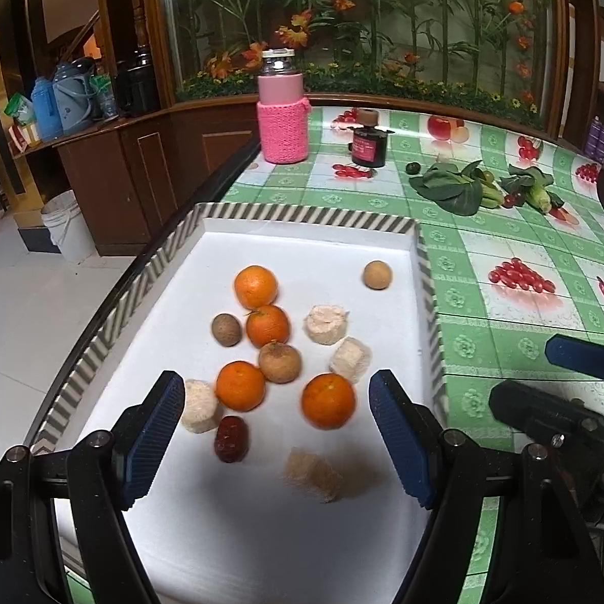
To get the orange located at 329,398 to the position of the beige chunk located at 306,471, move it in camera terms 0.6 inches left, 1.1 inches down and 1.1 inches back.
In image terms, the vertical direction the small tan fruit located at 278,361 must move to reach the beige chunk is down.
